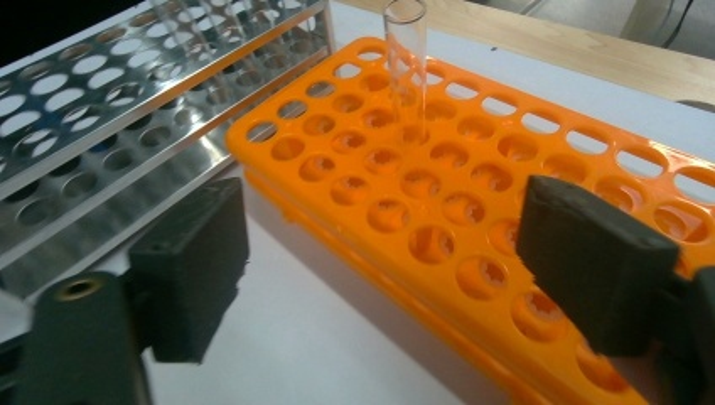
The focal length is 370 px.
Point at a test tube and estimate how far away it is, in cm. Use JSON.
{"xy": [410, 71], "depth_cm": 14.3}
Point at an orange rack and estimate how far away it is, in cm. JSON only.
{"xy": [405, 199], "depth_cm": 15.9}
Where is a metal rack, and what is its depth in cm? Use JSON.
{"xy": [120, 108], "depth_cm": 18.3}
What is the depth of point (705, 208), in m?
0.14
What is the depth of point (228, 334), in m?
0.18
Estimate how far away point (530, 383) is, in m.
0.12
